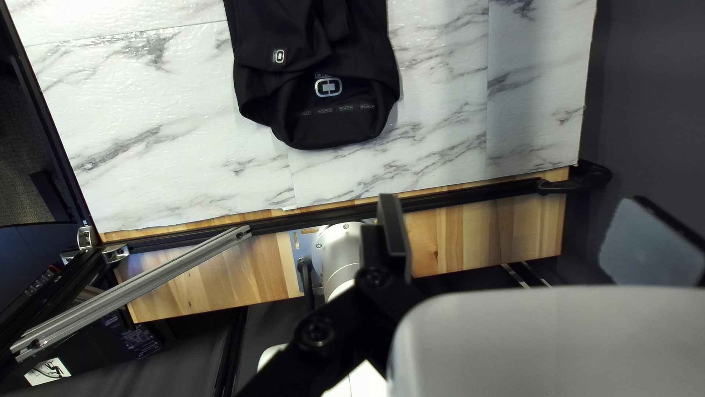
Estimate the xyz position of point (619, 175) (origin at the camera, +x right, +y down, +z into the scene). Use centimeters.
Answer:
(42.6, -3.8, 60.1)

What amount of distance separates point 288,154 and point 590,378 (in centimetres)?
54.0

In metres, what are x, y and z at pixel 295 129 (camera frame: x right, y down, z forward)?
(-0.068, -0.098, 0.540)

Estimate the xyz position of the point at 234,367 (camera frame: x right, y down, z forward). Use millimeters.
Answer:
(-286, 437, 1015)

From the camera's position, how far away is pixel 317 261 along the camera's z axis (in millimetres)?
645

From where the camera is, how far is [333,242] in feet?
1.912

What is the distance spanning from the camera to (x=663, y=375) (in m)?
0.061

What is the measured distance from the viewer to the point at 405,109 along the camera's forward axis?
1.869 feet

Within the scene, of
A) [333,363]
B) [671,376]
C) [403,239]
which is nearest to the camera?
[671,376]

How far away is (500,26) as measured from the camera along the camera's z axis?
539mm

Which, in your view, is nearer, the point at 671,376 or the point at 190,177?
the point at 671,376

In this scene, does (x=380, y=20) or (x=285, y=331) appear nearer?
(x=380, y=20)

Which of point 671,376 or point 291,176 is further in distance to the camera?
point 291,176

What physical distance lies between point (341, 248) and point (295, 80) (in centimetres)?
23.7

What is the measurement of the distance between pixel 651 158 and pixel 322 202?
1.552 feet

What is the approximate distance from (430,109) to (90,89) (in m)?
0.471

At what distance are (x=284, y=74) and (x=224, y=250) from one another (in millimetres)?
266

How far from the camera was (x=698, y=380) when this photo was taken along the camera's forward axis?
60mm

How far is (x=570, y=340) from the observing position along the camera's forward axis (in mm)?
67

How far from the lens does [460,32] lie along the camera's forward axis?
0.538m

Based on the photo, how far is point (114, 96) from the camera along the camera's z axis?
52.5 centimetres

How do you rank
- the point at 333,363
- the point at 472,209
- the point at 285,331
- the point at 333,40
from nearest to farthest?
the point at 333,363 → the point at 333,40 → the point at 472,209 → the point at 285,331

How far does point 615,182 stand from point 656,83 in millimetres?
160
